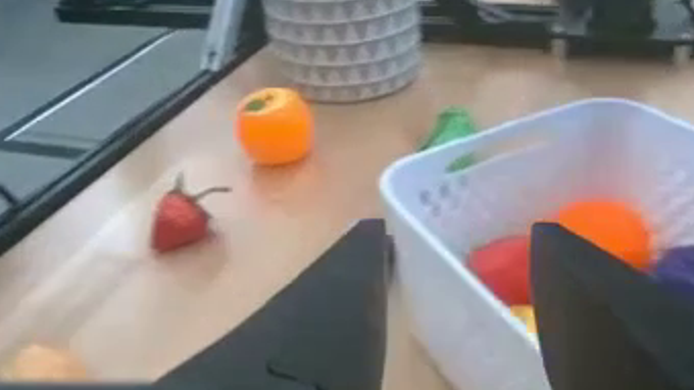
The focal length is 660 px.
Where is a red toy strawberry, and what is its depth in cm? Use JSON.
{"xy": [180, 225], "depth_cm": 38.3}
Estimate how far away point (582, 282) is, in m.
0.085
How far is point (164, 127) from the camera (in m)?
0.545
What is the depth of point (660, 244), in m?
0.338
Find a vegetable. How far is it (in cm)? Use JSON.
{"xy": [276, 123], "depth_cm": 45.1}
